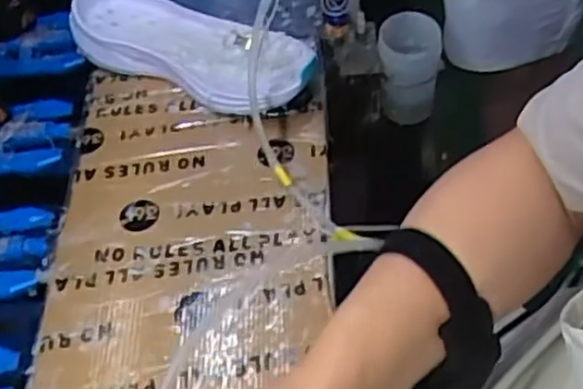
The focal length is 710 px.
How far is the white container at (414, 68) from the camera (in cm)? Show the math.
Endpoints: (410, 11), (410, 125)
Actual span: about 13.8 cm
Apparent span = 125 - 11 = 114 px
Distance from the camera = focal length * actual span / apparent span = 710 * 13.8 / 114 = 85.9 cm
